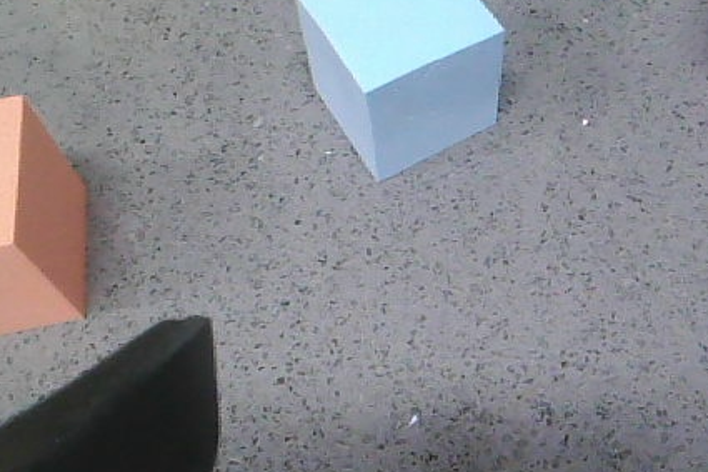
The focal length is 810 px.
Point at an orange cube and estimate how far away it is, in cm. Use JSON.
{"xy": [9, 194], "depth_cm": 26.5}
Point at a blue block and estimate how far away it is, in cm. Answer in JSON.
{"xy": [405, 47], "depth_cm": 30.1}
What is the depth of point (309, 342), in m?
0.30
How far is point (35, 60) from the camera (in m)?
0.37
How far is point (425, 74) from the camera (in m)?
0.30
